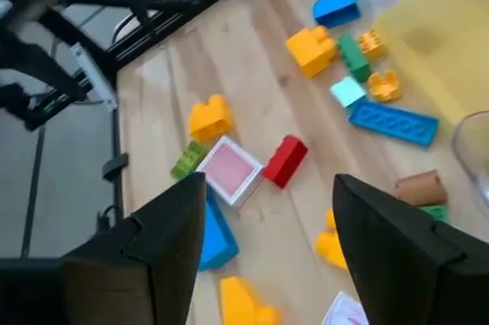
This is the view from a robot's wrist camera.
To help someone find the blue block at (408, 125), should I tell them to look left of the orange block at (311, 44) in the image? no
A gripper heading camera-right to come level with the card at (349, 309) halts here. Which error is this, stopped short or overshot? stopped short
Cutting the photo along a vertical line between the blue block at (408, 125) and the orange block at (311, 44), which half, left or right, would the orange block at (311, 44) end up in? left
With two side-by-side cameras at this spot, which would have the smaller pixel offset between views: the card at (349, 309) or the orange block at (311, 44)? the orange block
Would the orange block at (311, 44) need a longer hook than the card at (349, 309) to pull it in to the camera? yes
